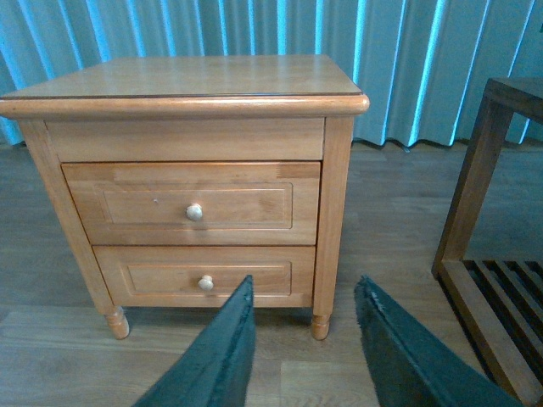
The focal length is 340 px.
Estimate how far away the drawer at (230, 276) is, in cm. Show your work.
Physical size ~ 36.7 cm
Endpoints: (103, 276), (312, 277)
Size in pixels = sqrt((312 - 103)**2 + (277 - 276)**2) = 209 px
Distance = focal length * physical size / size in pixels = 340 * 36.7 / 209 = 59.7 cm
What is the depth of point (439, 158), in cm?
141.4
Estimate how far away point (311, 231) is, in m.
0.53
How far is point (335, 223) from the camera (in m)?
0.52
